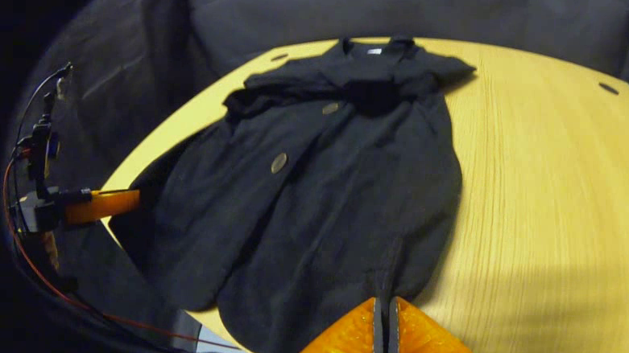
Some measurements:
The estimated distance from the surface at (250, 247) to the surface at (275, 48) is 93.7 centimeters.
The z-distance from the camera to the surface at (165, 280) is 24.3 centimeters.
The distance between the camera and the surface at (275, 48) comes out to 91.8 centimeters.
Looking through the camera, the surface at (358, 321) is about 10.7 centimeters away.
